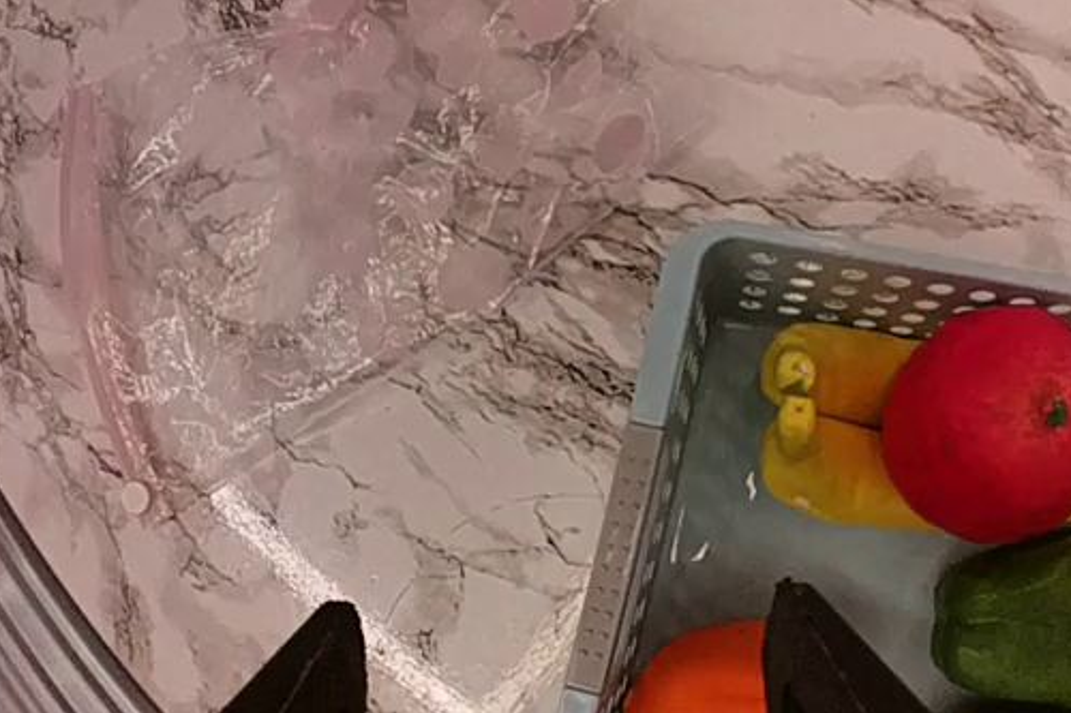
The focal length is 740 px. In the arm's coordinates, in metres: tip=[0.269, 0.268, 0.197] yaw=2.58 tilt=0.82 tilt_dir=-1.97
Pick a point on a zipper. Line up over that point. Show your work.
Zipper: at (78, 251)
Where the gripper would land: (621, 580)
Offset right in the picture ≈ -0.310 m
Offset up in the picture ≈ 0.155 m
Picture right, in the arm's axes = (cos(yaw), sin(yaw)) = (cos(2.58), sin(2.58)) = (-0.846, 0.533)
Picture up, in the arm's axes = (-sin(yaw), cos(yaw)) = (-0.533, -0.846)
Move = offset right * picture right + offset up * picture up = -0.310 * (-0.846, 0.533) + 0.155 * (-0.533, -0.846) = (0.180, -0.296) m
New position = tip + move = (0.269, 0.268) + (0.180, -0.296) = (0.449, -0.028) m
Length of the move = sqrt(0.180^2 + (-0.296)^2) = 0.346 m
Lined up before the move (within 0.02 m)? 0.346 >= 0.02, so no
